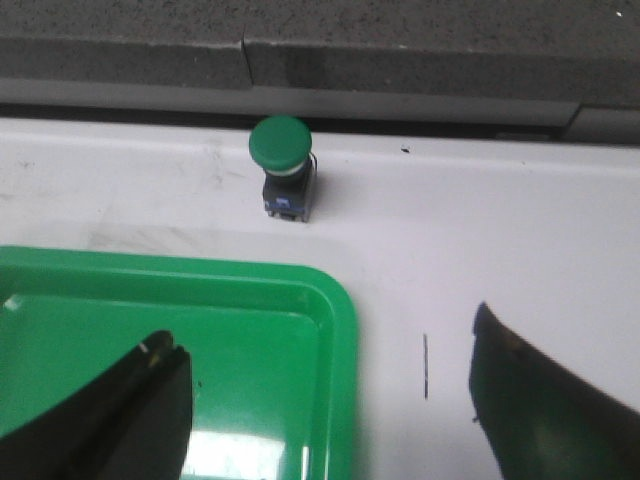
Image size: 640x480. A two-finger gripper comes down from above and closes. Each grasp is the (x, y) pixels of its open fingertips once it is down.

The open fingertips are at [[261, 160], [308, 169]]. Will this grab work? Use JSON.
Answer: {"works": false, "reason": "too_narrow"}

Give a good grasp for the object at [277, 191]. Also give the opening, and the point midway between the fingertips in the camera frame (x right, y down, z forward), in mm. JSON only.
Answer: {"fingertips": [[238, 174], [328, 161]], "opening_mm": 60, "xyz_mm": [-22, -40, 323]}

